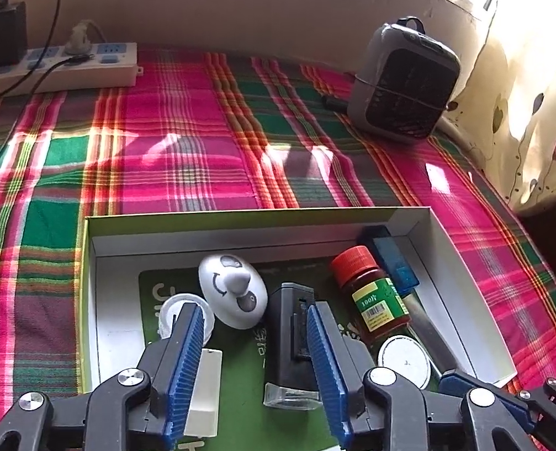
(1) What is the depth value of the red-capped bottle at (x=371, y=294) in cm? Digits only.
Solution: 18.7
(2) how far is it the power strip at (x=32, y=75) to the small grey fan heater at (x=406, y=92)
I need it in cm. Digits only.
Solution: 39.9
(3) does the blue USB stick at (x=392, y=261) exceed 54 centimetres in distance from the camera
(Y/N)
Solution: N
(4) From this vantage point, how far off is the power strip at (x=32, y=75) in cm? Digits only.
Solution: 25.4
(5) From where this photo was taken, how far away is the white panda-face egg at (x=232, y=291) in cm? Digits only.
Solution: 17.0
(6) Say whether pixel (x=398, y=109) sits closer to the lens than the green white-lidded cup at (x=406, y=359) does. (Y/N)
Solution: N
